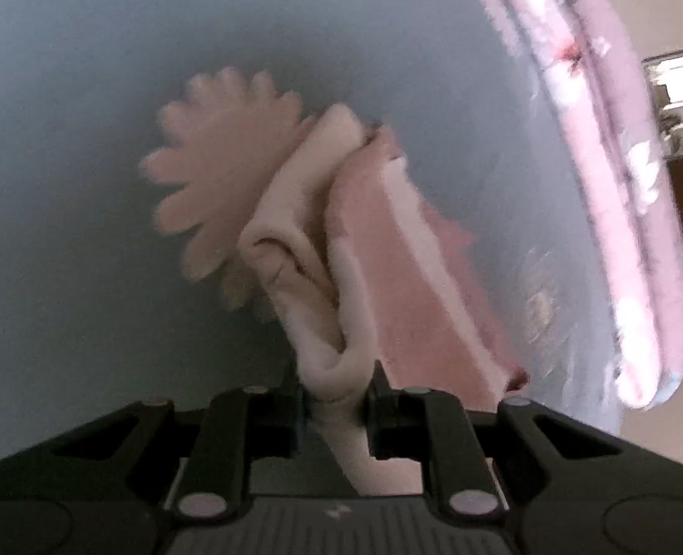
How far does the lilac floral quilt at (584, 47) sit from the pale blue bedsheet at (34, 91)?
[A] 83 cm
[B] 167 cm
[A]
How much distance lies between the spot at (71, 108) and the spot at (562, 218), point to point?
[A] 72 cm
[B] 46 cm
[A]
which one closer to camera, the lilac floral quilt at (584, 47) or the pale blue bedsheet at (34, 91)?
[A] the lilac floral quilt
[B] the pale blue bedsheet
[B]
